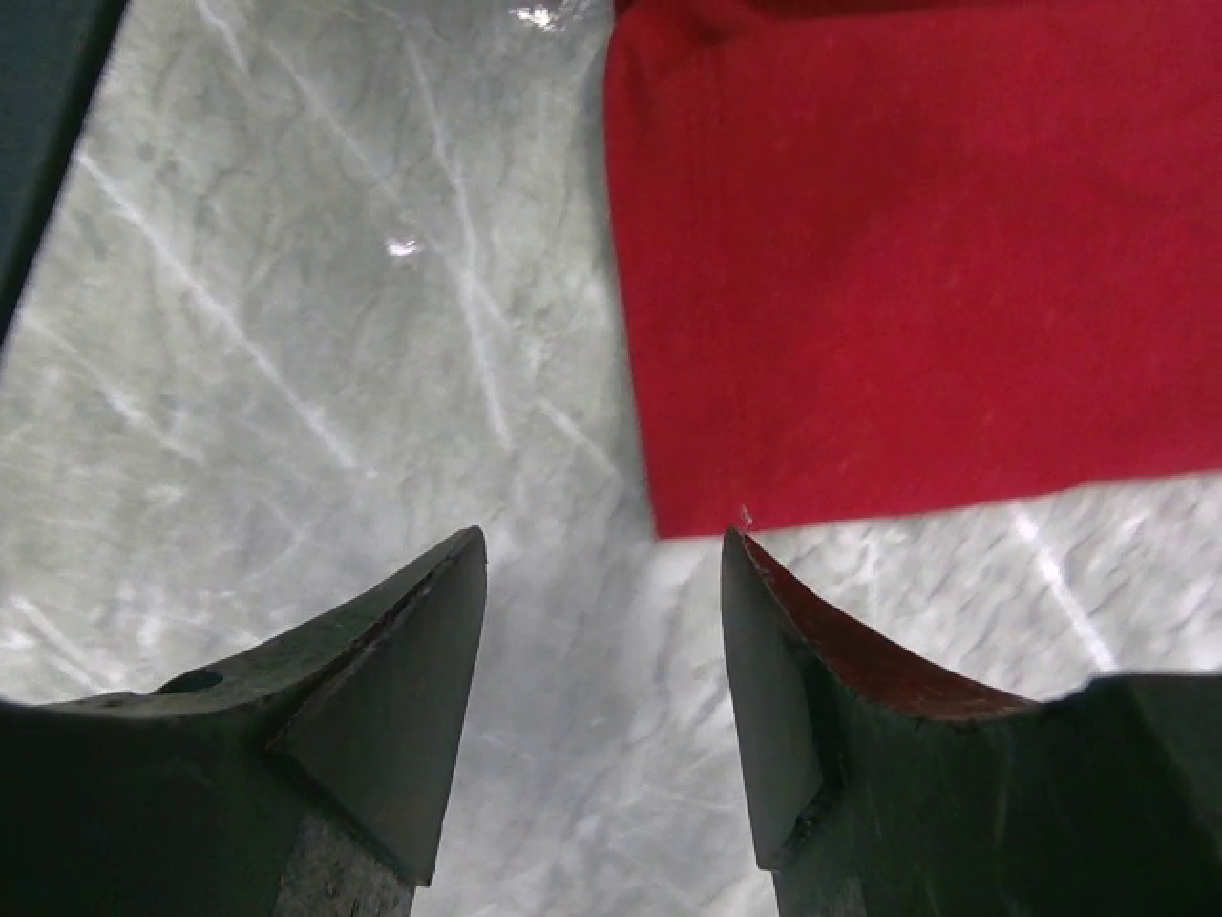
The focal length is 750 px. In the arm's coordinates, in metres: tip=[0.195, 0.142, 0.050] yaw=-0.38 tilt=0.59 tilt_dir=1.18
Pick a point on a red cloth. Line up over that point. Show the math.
Red cloth: at (919, 253)
Spot straight below the gripper: (605, 479)
Gap right in the picture ≈ 0.072 m
Gap up in the picture ≈ 0.056 m
Picture right, in the arm's axes = (cos(yaw), sin(yaw)) = (cos(-0.38), sin(-0.38)) = (0.929, -0.371)
Picture up, in the arm's axes = (-sin(yaw), cos(yaw)) = (0.371, 0.929)
Move = gap right × picture right + gap up × picture up = 0.072 × (0.929, -0.371) + 0.056 × (0.371, 0.929) = (0.088, 0.025) m
New position = tip + move = (0.195, 0.142) + (0.088, 0.025) = (0.283, 0.167) m
Length of the move = √(0.088² + 0.025²) = 0.091 m
Already lined up (within 0.02 m)? 0.091 ≥ 0.02, so no
